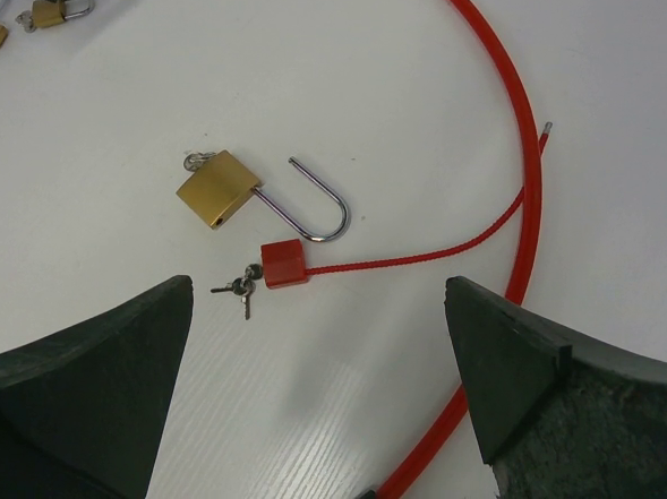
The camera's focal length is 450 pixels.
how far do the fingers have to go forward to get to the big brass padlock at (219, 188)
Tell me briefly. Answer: 0.182 m more.
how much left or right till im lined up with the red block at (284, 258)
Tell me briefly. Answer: For the red block at (284, 258): 0.026 m left.
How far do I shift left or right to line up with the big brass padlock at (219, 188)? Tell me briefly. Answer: Roughly 0.083 m left for the big brass padlock at (219, 188).
